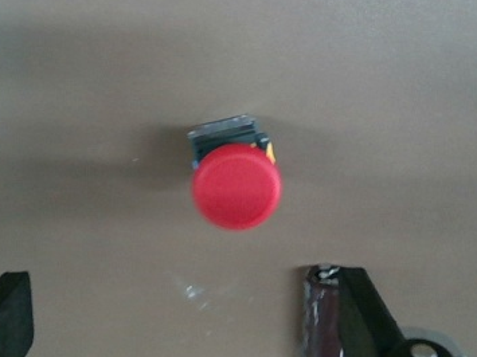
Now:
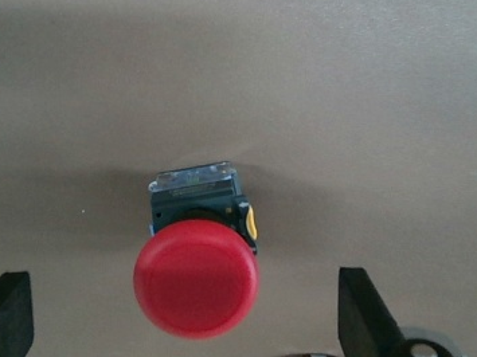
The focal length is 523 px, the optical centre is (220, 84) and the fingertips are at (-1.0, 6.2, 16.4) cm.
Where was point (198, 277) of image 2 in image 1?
[237, 184]
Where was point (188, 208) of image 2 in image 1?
[222, 143]
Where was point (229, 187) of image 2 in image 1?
[251, 128]
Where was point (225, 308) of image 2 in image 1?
[257, 205]
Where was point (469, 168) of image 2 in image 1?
[435, 111]
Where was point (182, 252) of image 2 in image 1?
[222, 167]
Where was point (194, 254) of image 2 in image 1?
[231, 167]
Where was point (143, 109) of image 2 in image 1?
[180, 76]
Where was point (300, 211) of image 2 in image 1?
[306, 150]
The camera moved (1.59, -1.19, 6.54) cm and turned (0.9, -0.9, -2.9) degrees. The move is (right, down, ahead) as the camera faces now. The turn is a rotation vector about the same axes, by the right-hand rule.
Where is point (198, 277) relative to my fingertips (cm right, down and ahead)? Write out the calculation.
Same point in image 1: (237, 184)
Lens distortion: small
With the camera's turn undone = (237, 184) rotated by (-0.9, 0.9, 2.9) degrees = (240, 194)
Disparity in y = 194 − 277 = -83 px
Pixels from centre = 194 − 84 = 110 px
Depth = (focal length × move down − pixels from centre × move ahead) / disparity = (523 × (-1.19) − 110 × 6.54) / (-83) = (-622.37 − 719.4) / (-83) = -1341.77 / (-83) = 16.2 cm
Right of the camera = (x − centre x) × depth / focal length = (198 − 220) × 16.2 / 523 = -0.7 cm
Down from the camera = (y − centre y) × depth / focal length = (277 − 84) × 16.2 / 523 = 6.0 cm
From the fingertips = (right, down, depth) − fingertips = (-0.7, 6.0, 16.2) − (-1.0, 6.2, 16.4) = (0.3, -0.2, -0.2) cm
Between the fingers? yes
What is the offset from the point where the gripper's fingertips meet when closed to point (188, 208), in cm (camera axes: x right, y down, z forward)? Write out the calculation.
Same point in image 1: (222, 143)
Lens distortion: small
With the camera's turn undone = (222, 143) rotated by (-0.9, 0.9, 2.9) degrees = (227, 152)
Disparity in y = 152 − 208 = -56 px
Pixels from centre = 152 − 84 = 68 px
Depth = (focal length × move down − pixels from centre × move ahead) / disparity = (523 × (-1.19) − 68 × 6.54) / (-56) = (-622.37 − 444.72) / (-56) = -1067.09 / (-56) = 19.1 cm
Right of the camera = (x − centre x) × depth / focal length = (188 − 220) × 19.1 / 523 = -1.2 cm
Down from the camera = (y − centre y) × depth / focal length = (208 − 84) × 19.1 / 523 = 4.5 cm
From the fingertips = (right, down, depth) − fingertips = (-1.2, 4.5, 19.1) − (-1.0, 6.2, 16.4) = (-0.2, -1.7, 2.7) cm
Between the fingers? no
